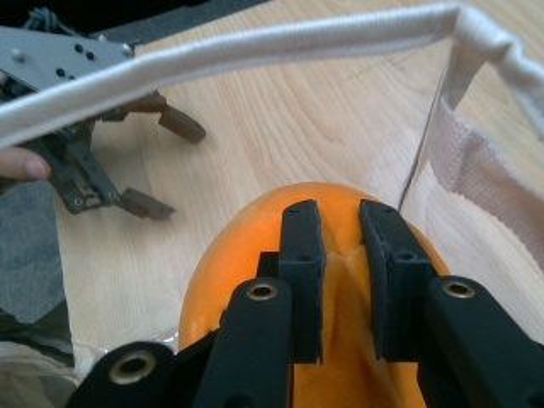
The distance from the camera to point x=141, y=31 comes out to 1.220 m.
The straight-line distance between point x=174, y=158 and point x=543, y=133 is 0.308 m.
Looking through the camera, point x=89, y=208 is about 0.285 m away.
